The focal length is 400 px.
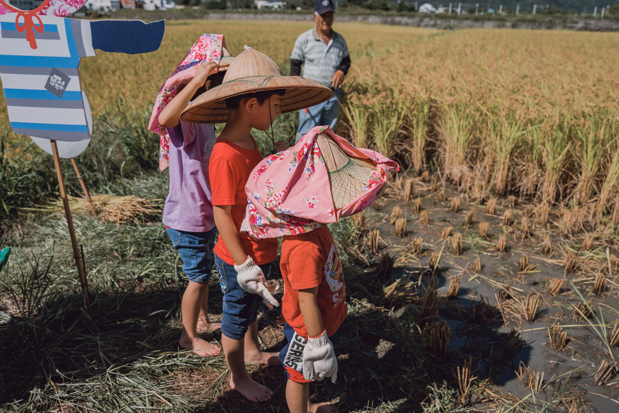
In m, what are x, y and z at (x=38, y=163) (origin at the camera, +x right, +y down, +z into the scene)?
(-2.80, -0.45, 4.17)

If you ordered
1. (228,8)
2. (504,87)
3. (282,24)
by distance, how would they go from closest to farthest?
1. (504,87)
2. (282,24)
3. (228,8)

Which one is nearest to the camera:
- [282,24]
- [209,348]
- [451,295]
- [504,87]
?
[209,348]

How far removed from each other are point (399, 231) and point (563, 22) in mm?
39487

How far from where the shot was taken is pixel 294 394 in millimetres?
1625

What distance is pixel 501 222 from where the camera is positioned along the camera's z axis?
3.75 m

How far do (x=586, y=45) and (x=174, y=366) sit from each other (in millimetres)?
15574

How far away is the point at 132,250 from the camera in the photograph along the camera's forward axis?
3.11m

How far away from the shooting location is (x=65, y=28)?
195 centimetres

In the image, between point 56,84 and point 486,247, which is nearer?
point 56,84

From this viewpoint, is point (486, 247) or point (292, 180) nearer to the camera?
point (292, 180)

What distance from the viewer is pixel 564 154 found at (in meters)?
3.79

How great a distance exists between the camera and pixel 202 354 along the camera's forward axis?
225cm

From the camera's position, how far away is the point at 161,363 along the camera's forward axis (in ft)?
7.20

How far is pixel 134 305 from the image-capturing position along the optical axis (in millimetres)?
2659

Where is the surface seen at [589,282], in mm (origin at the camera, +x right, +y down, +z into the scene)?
(2004, 547, 2893)

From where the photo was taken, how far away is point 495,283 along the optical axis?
288cm

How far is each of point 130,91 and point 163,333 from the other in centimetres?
613

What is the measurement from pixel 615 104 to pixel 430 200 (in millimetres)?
2292

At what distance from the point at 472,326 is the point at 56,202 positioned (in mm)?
3936

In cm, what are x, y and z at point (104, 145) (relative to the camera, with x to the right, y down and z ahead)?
(-236, -70, 466)

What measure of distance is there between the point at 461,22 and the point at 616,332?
43.0 meters

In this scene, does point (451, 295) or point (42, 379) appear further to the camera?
point (451, 295)
